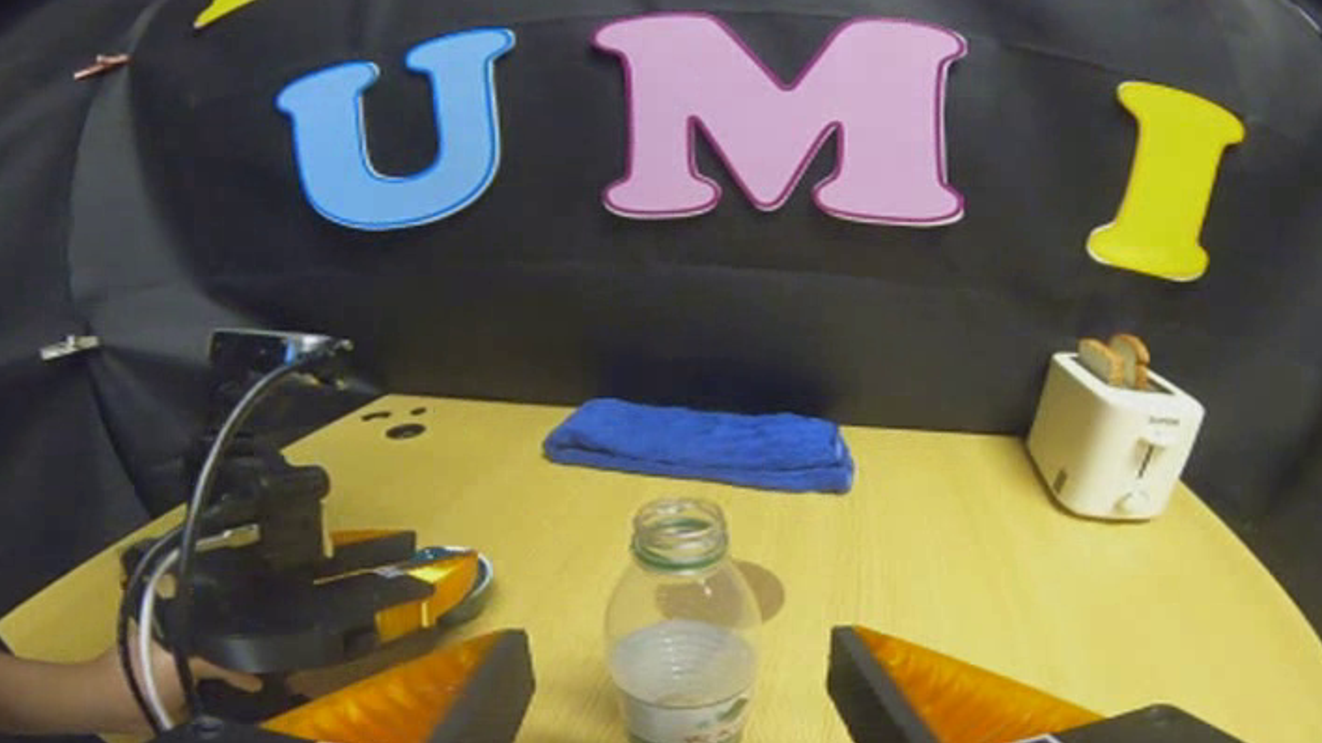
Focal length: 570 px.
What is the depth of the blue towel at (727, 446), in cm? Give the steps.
True size ≈ 36.1 cm
Edge pixels: (550, 432), (850, 457)
Size in the image = √((850 − 550)² + (457 − 432)²) = 301 px
Depth = focal length × true size / size in the image = 570 × 36.1 / 301 = 68.4 cm
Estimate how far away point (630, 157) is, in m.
0.505
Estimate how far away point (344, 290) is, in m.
0.660
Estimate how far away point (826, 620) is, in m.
0.420
